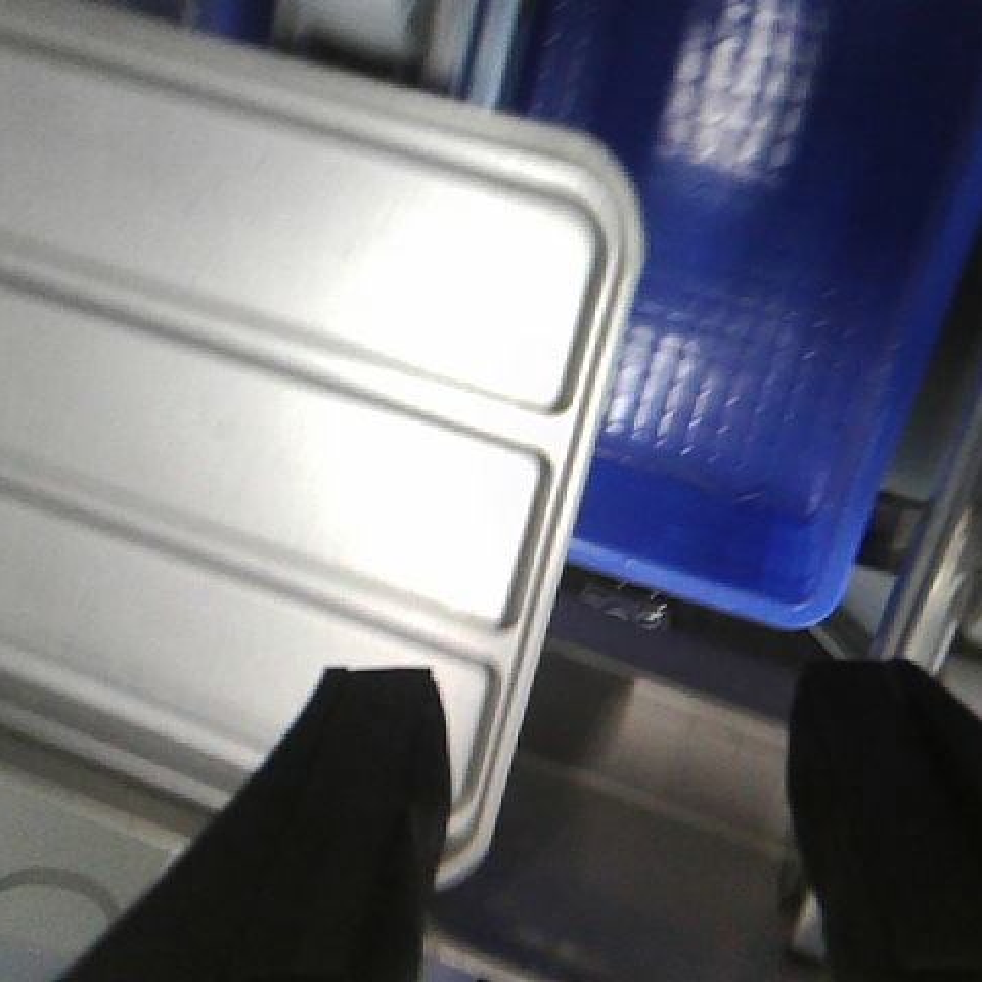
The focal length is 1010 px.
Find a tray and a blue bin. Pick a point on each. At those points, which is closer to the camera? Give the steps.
Tray: pixel (234, 408), depth ≈ 20.4 cm
Blue bin: pixel (764, 369), depth ≈ 69.8 cm
Compare the depths: 20.4 < 69.8
Closer: tray
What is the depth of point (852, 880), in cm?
8.2
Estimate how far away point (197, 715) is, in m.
0.219
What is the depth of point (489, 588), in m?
0.199
